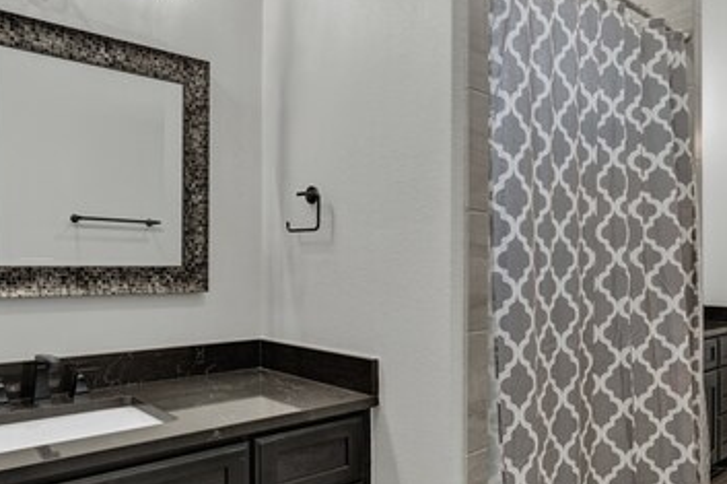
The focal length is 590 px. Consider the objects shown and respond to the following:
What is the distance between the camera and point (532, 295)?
1.72m

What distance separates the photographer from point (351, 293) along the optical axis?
177 centimetres

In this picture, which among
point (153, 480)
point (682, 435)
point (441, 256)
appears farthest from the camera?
point (682, 435)

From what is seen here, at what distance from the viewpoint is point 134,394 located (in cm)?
164

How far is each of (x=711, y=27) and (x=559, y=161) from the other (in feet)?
9.75

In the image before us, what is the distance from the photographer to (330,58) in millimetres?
1878

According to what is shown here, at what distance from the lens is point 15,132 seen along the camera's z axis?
155cm

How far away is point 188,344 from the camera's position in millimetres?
1917

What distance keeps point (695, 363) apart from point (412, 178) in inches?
59.3

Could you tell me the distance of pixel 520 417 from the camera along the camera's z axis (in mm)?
1662

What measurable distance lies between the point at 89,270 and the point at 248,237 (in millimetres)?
586

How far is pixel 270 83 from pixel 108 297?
0.94 m

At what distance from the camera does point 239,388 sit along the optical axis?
176cm

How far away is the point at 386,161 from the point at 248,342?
843 mm

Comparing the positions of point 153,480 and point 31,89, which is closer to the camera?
point 153,480

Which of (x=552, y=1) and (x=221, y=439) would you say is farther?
(x=552, y=1)

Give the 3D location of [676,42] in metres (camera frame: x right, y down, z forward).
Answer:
(1.20, -0.78, 2.53)

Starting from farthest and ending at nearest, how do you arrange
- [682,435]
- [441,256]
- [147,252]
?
[682,435] → [147,252] → [441,256]

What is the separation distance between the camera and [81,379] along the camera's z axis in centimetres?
158

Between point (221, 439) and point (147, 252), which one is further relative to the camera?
point (147, 252)

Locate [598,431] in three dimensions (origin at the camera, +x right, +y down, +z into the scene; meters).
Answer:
(0.76, 0.63, 2.06)

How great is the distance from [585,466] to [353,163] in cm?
122

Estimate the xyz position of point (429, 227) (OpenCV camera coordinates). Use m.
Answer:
(0.16, -0.03, 1.57)
